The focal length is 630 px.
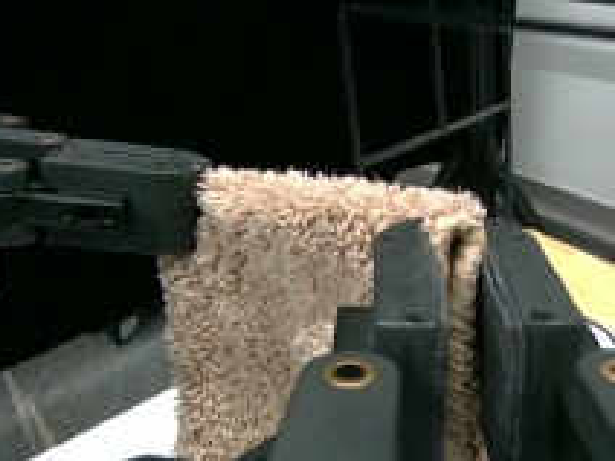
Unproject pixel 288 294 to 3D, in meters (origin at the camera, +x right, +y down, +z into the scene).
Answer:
(-0.004, 0.014, 0.142)

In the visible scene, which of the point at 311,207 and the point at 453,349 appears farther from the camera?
the point at 311,207

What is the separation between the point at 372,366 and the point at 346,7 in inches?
55.11

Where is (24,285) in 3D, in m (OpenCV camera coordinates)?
(-0.574, 0.114, 1.385)

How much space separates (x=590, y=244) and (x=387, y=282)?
5.349 ft

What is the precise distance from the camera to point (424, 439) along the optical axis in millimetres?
75

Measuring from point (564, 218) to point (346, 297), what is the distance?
1.69 meters

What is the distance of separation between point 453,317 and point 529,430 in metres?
0.02

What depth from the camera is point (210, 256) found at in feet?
0.54

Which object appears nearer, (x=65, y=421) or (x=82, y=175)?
(x=82, y=175)

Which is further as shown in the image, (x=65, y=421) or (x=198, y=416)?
(x=65, y=421)

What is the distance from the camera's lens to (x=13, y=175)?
0.16m

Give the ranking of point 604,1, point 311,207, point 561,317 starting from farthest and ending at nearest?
point 604,1
point 311,207
point 561,317

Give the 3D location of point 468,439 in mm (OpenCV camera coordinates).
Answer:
(23, 30, 87)

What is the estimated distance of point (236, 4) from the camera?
4.235 feet

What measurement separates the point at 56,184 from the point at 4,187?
1.1 centimetres

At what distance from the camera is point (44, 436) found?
4.547ft

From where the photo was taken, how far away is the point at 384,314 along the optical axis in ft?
0.26

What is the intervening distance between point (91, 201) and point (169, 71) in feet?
3.87

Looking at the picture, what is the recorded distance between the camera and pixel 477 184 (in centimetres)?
151.3

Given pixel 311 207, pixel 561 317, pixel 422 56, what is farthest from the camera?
pixel 422 56

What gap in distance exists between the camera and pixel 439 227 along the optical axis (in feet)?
0.34

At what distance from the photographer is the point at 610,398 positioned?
61 millimetres
